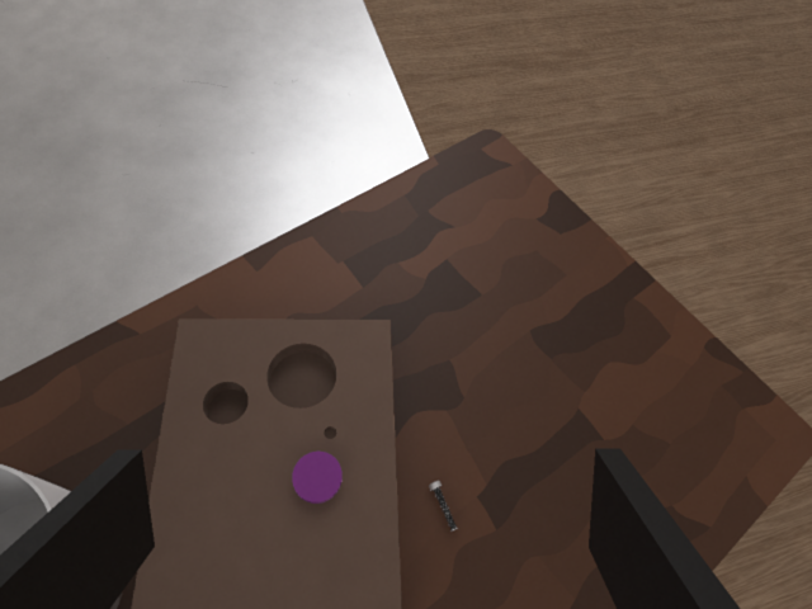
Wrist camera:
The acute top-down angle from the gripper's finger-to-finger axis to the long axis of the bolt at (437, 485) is 66 degrees.
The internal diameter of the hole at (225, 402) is 2.7 cm.
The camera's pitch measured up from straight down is 29 degrees.
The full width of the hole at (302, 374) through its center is 4.4 cm.
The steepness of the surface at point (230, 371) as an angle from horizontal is 0 degrees.
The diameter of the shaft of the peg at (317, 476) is 2.9 cm.
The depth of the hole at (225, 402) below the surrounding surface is 1.5 cm.
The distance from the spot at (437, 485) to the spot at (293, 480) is 8.8 cm.
